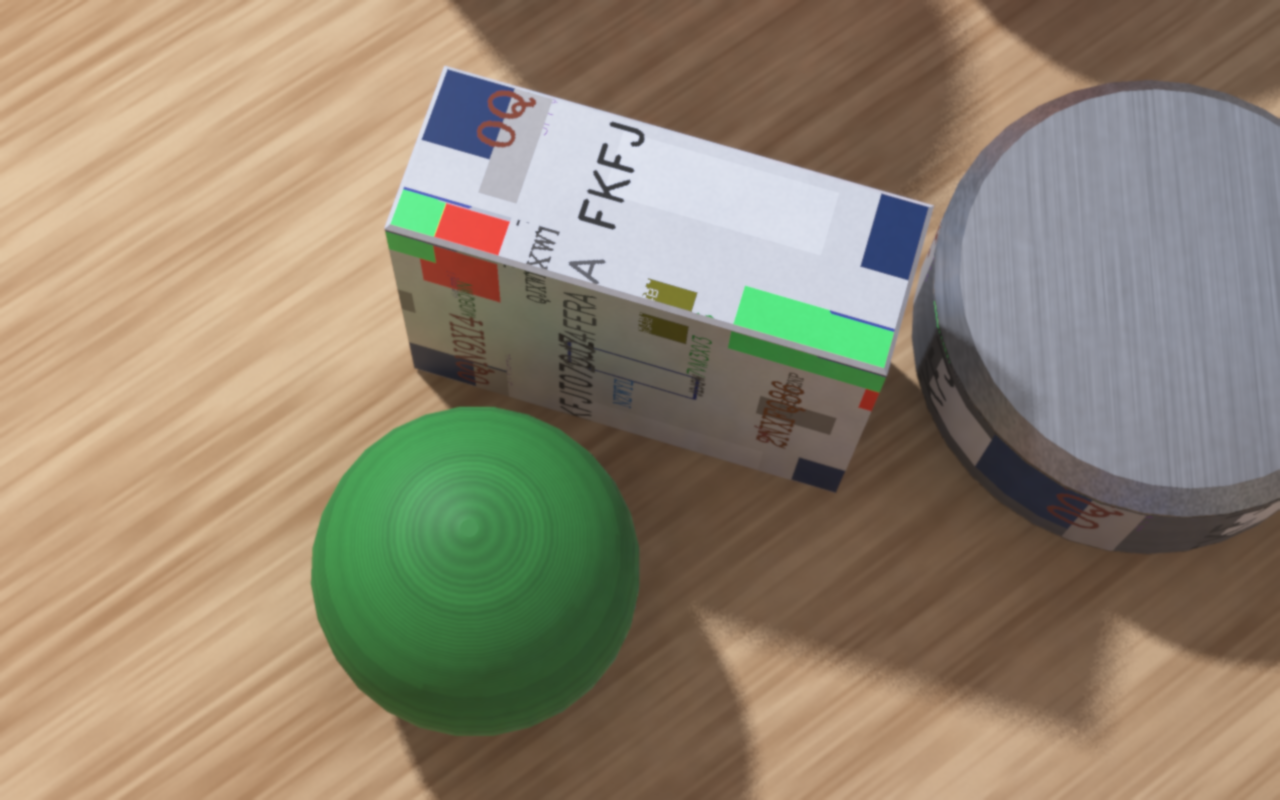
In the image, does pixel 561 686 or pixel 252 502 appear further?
pixel 252 502

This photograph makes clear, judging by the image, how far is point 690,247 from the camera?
34.1 centimetres

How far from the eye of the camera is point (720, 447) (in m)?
0.396

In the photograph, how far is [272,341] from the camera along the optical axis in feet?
1.339

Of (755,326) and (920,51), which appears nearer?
(755,326)

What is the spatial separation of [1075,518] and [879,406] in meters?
0.046

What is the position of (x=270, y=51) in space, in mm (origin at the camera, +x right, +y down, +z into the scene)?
(-75, -71, 428)

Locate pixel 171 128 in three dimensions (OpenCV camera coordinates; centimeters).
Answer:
(-9.4, -5.4, 42.2)

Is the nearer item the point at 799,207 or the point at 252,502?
the point at 799,207

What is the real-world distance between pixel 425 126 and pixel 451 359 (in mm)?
61

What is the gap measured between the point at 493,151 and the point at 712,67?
96 millimetres

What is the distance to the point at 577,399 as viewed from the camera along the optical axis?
1.294ft

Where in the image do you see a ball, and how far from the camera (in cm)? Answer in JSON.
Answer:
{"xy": [475, 571], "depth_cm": 33.8}

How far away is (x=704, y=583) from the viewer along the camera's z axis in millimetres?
396

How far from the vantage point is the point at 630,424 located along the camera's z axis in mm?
399

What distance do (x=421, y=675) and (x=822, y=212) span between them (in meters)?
0.100

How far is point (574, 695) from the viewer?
14.02 inches

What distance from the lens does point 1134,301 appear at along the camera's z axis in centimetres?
37.8
